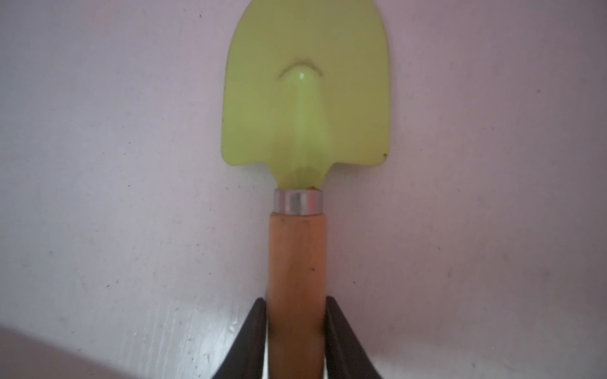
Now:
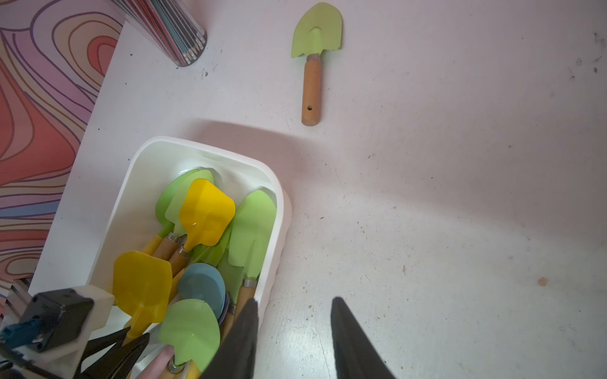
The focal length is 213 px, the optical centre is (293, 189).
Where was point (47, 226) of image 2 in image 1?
out of view
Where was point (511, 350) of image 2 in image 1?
out of view
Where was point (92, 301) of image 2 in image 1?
moved
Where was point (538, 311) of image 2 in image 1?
out of view
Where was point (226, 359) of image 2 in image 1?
on the gripper
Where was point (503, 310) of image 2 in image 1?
out of view
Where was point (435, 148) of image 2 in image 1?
out of view
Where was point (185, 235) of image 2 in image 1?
out of view
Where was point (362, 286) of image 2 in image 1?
out of view
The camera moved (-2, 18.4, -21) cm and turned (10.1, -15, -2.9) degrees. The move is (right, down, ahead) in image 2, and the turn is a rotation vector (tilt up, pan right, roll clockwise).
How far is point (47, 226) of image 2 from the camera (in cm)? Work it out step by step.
Same point in image 1: out of view, so can't triangulate
Depth ≈ 50.9 cm
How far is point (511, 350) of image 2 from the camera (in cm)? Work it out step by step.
Same point in image 1: out of view, so can't triangulate
Depth ≈ 18.9 cm
